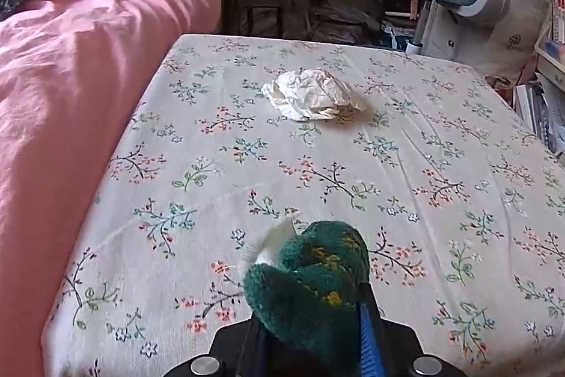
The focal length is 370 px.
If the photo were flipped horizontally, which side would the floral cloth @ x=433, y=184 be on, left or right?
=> left
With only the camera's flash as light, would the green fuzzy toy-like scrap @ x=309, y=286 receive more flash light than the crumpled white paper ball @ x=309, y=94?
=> yes
